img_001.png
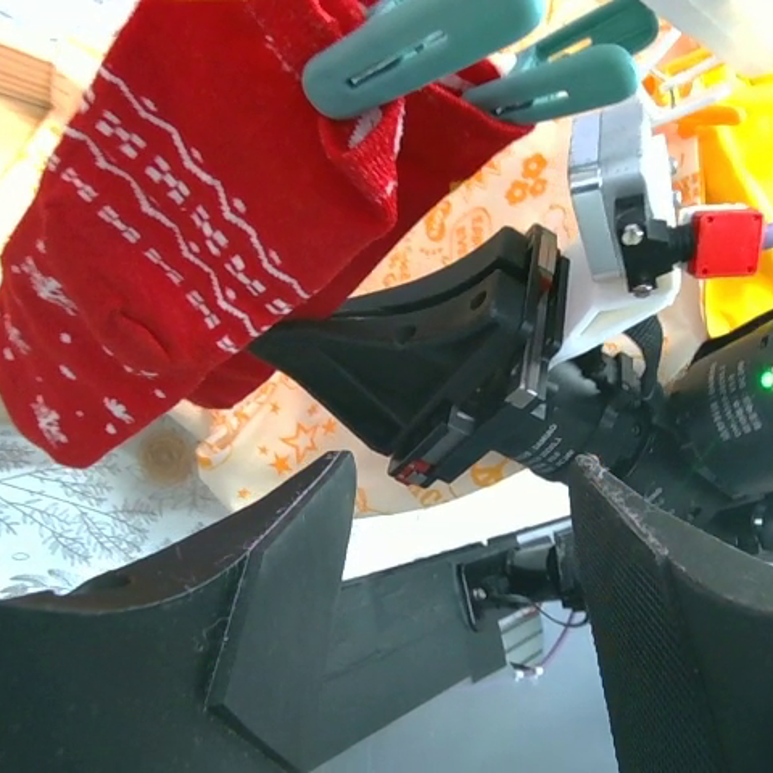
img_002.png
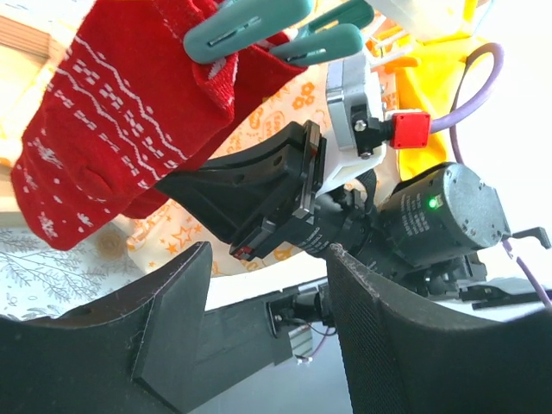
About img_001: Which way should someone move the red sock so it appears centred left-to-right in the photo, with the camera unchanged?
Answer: right
